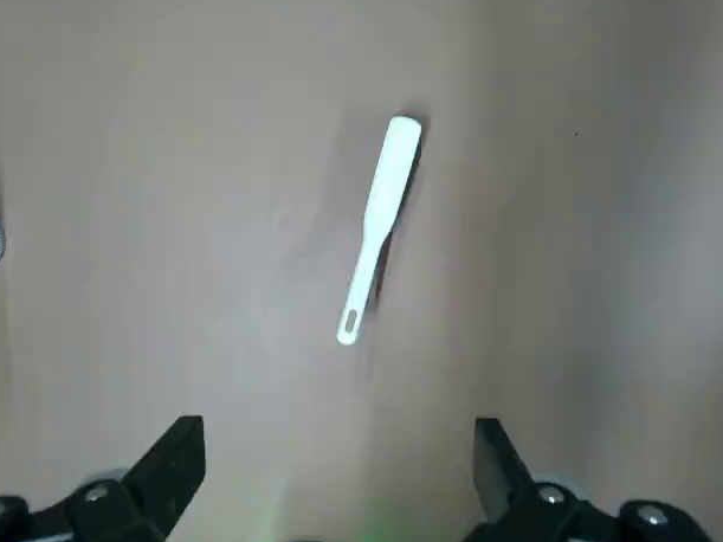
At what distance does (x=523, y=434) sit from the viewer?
638 millimetres

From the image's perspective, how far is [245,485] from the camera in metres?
0.668

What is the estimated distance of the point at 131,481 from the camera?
0.370 ft

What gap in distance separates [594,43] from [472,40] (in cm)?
14.8

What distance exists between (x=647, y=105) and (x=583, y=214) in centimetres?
15.1

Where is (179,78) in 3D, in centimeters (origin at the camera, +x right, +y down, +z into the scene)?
(-23.1, -24.4, 58.3)

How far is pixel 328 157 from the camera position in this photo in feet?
1.937

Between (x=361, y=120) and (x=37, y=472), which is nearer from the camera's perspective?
(x=361, y=120)

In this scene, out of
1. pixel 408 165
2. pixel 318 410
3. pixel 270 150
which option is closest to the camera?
pixel 408 165

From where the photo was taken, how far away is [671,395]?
24.41 inches

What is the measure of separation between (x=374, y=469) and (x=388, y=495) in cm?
4.6

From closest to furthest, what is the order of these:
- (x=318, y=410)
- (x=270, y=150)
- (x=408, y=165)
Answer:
1. (x=408, y=165)
2. (x=270, y=150)
3. (x=318, y=410)

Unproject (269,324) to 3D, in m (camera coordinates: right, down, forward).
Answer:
(-0.126, 0.074, 0.629)

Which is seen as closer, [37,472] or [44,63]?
[44,63]

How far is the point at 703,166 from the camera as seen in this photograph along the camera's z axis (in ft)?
1.874

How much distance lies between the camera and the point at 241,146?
0.593 m

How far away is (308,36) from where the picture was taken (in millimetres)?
568

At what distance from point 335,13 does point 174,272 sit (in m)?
0.392

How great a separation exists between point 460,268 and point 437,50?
0.273m

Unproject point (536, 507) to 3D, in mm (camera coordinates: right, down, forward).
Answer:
(36, 48, 92)

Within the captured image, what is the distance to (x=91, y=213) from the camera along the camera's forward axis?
2.019ft

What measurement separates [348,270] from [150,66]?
1.180 ft

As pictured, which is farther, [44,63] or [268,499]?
[268,499]
